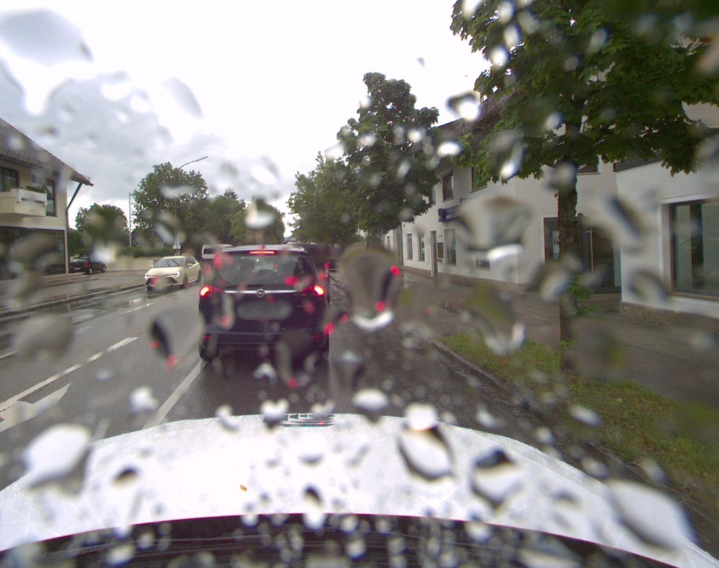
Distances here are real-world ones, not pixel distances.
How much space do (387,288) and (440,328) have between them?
27.0 feet

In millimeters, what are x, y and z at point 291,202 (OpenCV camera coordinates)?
(-7060, -8117, 42889)

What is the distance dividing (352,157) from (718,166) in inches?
428

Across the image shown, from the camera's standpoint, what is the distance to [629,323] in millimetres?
8990

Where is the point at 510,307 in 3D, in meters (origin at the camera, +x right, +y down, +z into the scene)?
(3.58, 0.52, 11.43)

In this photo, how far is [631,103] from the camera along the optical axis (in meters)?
4.13

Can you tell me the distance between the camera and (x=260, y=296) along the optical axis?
17.5 ft

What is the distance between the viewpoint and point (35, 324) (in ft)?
30.5

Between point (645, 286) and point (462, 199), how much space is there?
754 cm

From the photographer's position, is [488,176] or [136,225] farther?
[136,225]

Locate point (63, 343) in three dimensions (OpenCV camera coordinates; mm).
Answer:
(-5177, 1049, 6982)

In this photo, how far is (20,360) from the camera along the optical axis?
5791mm

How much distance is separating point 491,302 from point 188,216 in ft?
120

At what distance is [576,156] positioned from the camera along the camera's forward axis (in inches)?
187

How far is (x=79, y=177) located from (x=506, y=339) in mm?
26785

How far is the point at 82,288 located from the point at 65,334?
1267cm

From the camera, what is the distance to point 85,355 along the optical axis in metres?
6.18

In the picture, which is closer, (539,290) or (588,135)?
(588,135)

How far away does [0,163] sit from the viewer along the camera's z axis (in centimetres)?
1828

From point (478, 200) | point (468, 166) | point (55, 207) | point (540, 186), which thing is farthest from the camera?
point (55, 207)

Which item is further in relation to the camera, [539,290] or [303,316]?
[539,290]

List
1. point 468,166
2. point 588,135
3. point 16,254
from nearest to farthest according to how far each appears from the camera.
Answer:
point 588,135, point 468,166, point 16,254

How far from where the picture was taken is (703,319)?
7.90 metres
